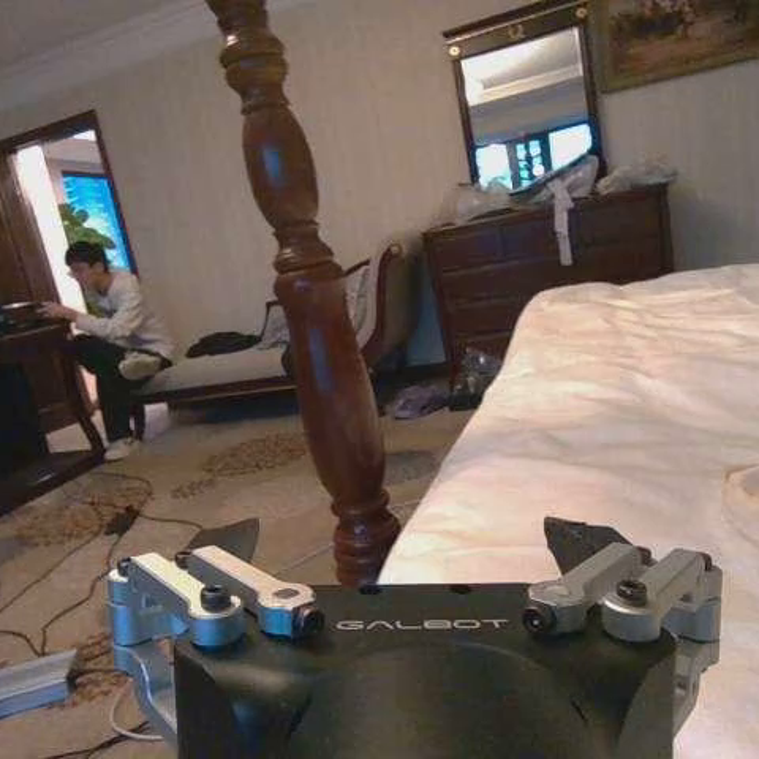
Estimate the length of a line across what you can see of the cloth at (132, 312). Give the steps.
Physical size ≈ 36.4 cm
Endpoints: (121, 347), (140, 288)
Size in the image = √((140 - 121)² + (347 - 288)²) = 62 px
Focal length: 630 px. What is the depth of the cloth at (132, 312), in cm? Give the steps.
Depth = focal length · physical size / size in the image = 630 · 36.4 / 62 = 369.9 cm
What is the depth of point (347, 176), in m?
3.745
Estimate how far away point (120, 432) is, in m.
3.430
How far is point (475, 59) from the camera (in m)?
3.335
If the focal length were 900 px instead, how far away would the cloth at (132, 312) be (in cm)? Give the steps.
Depth = focal length · physical size / size in the image = 900 · 36.4 / 62 = 528.4 cm
